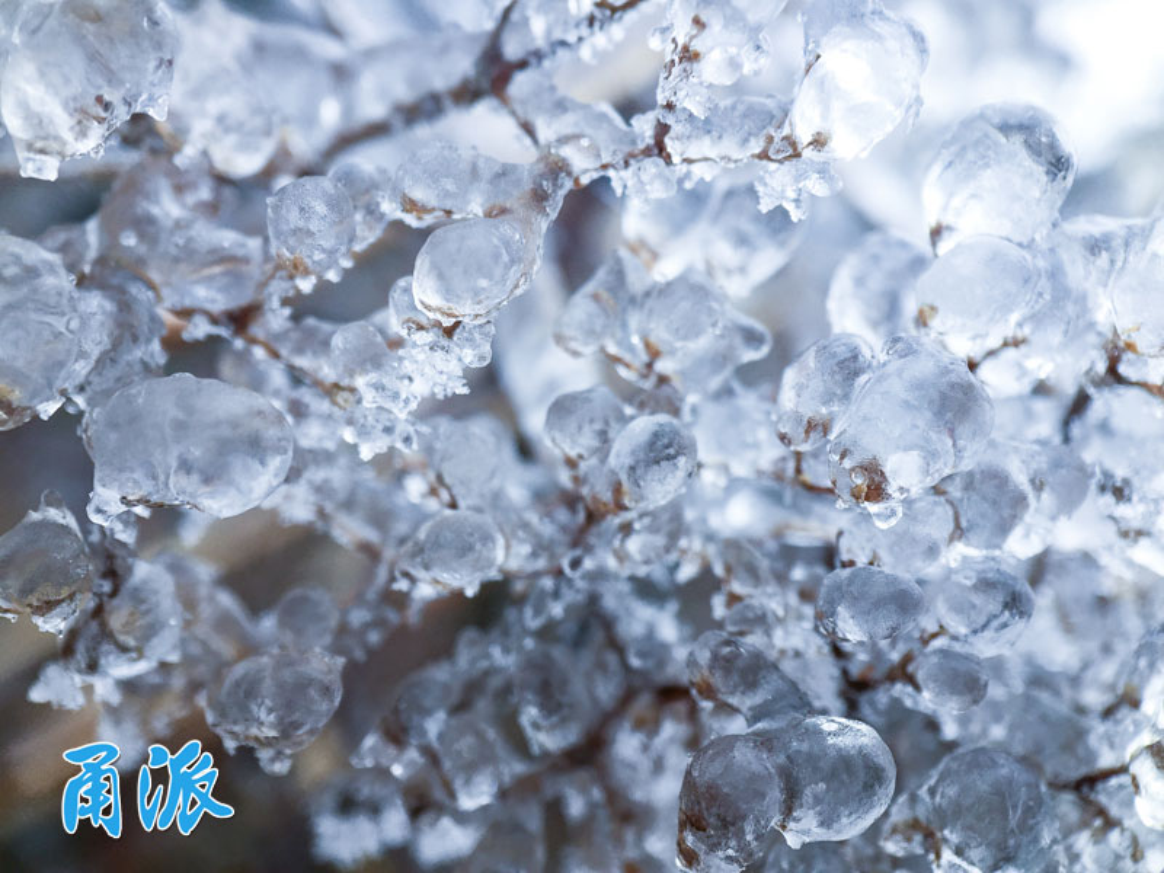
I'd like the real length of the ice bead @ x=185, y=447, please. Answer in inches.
0.6 inches.

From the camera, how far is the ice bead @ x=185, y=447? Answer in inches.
4.7 inches.

